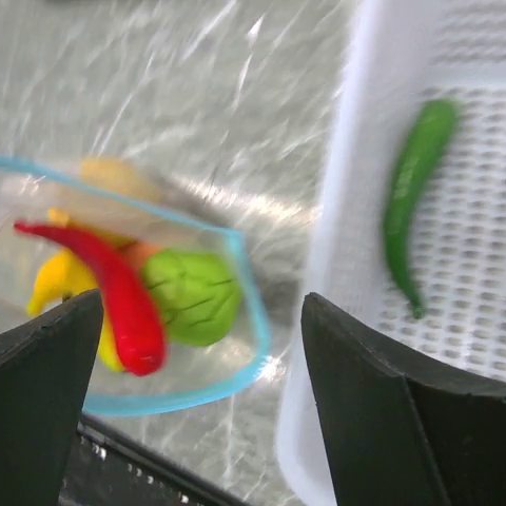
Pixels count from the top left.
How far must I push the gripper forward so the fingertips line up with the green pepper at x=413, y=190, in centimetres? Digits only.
14.8
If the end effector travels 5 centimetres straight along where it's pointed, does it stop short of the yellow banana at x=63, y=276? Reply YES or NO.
YES
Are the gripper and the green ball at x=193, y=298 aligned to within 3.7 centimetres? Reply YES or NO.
NO
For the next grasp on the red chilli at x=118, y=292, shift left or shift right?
left
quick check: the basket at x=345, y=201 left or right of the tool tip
right
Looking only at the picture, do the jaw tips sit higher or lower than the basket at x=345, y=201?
lower
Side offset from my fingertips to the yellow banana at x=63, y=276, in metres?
0.107 to the left
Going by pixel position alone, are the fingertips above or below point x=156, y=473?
above
